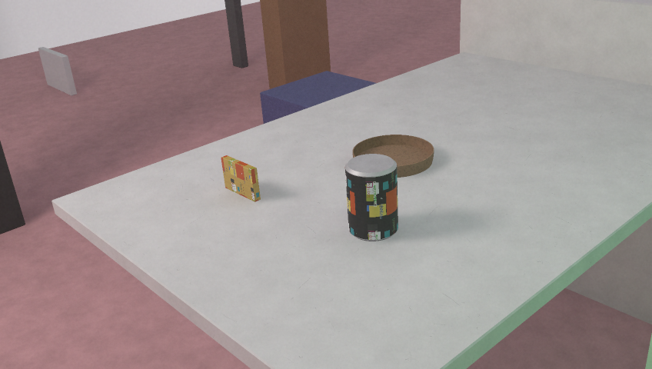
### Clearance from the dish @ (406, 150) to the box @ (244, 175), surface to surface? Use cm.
19.0 centimetres

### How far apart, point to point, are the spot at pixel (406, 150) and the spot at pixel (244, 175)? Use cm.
32.7 centimetres

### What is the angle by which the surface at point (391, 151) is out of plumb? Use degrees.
90 degrees

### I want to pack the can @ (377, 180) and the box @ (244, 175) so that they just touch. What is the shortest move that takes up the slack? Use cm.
18.1 centimetres

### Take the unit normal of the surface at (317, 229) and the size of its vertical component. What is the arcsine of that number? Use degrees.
90 degrees

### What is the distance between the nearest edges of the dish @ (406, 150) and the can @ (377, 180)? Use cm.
14.2 centimetres

